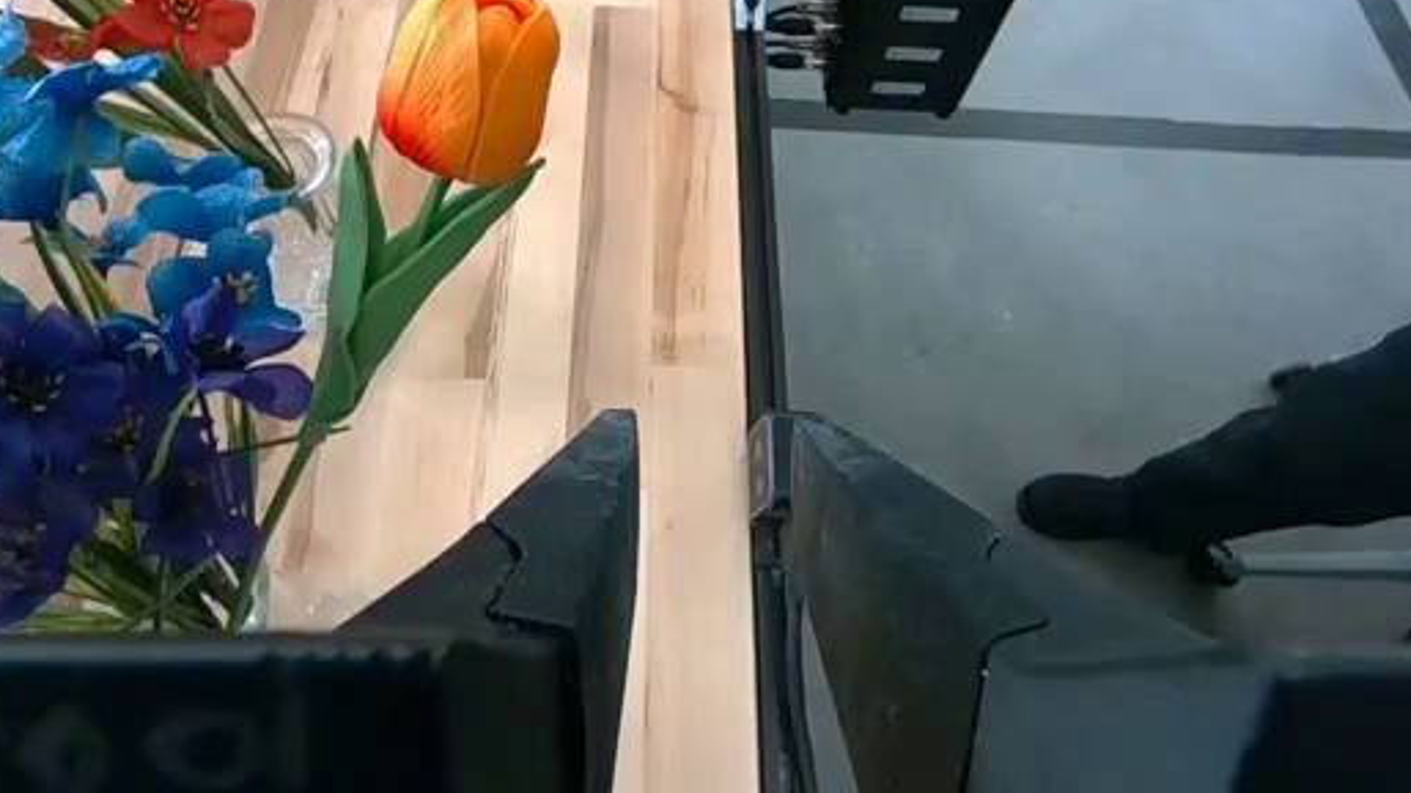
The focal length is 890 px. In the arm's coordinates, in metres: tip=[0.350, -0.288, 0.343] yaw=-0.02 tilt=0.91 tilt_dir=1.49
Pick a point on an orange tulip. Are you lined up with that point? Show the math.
Orange tulip: pixel (479, 39)
Where the gripper would land if it went straight down: (608, 751)
Gap right in the picture ≈ -0.041 m
Gap up in the picture ≈ 0.091 m
Picture right, in the arm's axes = (cos(yaw), sin(yaw)) = (cos(-0.02), sin(-0.02)) = (1.000, -0.020)
Picture up, in the arm's axes = (-sin(yaw), cos(yaw)) = (0.020, 1.000)
Move = gap right × picture right + gap up × picture up = -0.041 × (1.000, -0.020) + 0.091 × (0.020, 1.000) = (-0.039, 0.092) m
Goal = tip + move = (0.350, -0.288) + (-0.039, 0.092) = (0.311, -0.196) m
Distance to move = √((-0.039)² + 0.092²) = 0.100 m
Lined up (within 0.02 m)? 0.100 ≥ 0.02, so no
